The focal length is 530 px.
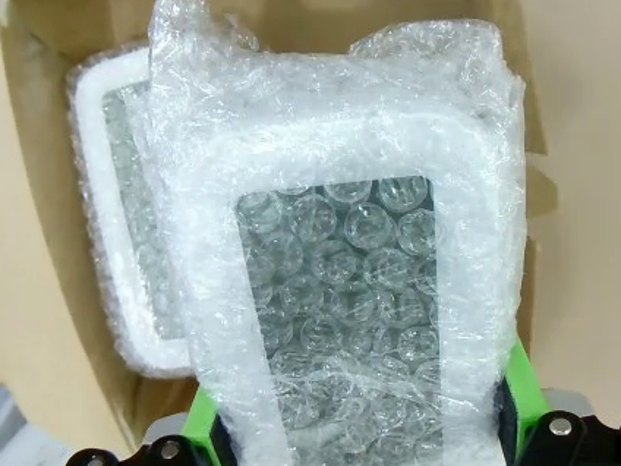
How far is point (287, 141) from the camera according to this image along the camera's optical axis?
99 millimetres

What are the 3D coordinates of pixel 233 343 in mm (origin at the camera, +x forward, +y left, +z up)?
(117, 17, -25)

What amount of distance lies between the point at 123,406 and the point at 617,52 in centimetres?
28.5

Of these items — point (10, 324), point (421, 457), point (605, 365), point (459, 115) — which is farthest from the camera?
point (605, 365)

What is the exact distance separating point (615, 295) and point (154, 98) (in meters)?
0.249

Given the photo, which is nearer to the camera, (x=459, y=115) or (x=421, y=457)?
(x=459, y=115)

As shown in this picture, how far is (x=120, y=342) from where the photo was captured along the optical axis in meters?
0.224

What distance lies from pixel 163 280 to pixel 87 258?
0.039m

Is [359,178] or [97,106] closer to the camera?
[359,178]

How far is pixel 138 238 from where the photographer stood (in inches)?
8.37

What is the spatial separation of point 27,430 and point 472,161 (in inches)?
67.60

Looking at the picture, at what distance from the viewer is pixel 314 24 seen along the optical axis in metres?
0.232

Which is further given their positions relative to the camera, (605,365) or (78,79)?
(605,365)

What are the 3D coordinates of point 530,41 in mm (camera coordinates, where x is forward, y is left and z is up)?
(216, -99, 87)

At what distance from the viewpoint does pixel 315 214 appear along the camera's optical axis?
10.5cm

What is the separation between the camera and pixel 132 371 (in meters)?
0.241

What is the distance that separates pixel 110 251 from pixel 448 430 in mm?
155

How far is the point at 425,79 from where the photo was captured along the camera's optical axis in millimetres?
102

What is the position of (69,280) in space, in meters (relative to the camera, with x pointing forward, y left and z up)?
(0.212, 0.103, -0.021)

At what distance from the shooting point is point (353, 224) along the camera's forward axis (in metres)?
0.105

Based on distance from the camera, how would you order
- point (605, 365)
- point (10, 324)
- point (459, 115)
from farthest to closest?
point (605, 365) > point (10, 324) > point (459, 115)

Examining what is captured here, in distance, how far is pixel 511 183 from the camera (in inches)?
4.03

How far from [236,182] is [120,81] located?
0.129 metres
